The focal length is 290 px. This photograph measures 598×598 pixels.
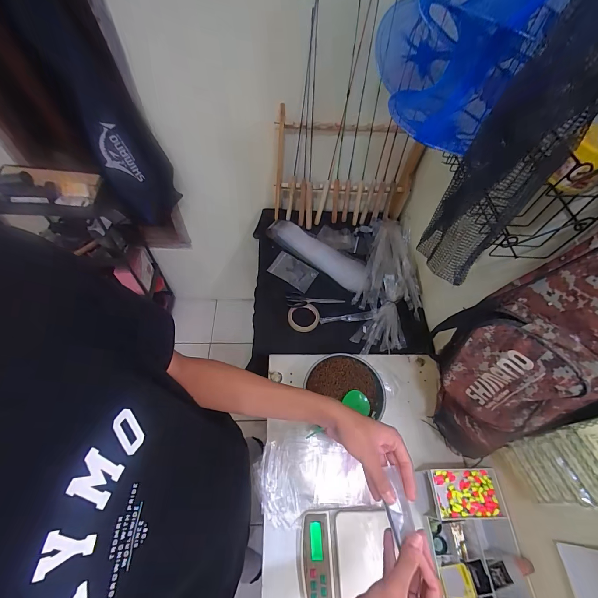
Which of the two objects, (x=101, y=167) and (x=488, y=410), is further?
(x=101, y=167)

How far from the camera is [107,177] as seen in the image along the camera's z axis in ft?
3.38

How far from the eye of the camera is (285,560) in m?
0.61

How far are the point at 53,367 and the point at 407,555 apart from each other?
1.370ft

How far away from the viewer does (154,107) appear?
94.3cm

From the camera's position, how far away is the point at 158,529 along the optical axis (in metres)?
0.28

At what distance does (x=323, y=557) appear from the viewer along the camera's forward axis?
0.59m

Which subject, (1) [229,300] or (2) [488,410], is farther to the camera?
(1) [229,300]

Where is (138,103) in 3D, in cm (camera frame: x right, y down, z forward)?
(-45.1, -54.6, 82.3)

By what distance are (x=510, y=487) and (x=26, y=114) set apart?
158.4cm

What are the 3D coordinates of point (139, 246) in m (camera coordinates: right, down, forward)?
(-0.720, -0.238, 1.326)

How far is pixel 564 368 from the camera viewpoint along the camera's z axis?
0.37 meters

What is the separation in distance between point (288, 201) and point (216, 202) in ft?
0.99

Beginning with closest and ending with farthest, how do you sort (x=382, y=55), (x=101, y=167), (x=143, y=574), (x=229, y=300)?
(x=143, y=574), (x=382, y=55), (x=101, y=167), (x=229, y=300)

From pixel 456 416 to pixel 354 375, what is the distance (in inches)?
9.21

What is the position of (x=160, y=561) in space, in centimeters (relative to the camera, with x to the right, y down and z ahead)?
(-13.3, 25.4, 28.4)

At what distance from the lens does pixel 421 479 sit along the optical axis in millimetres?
699

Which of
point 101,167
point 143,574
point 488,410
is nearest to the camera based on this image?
point 143,574

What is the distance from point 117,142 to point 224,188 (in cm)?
37.1

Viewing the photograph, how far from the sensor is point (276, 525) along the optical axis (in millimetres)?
637

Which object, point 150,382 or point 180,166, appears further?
point 180,166

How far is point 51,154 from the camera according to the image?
0.97 metres

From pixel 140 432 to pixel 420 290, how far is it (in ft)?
2.96
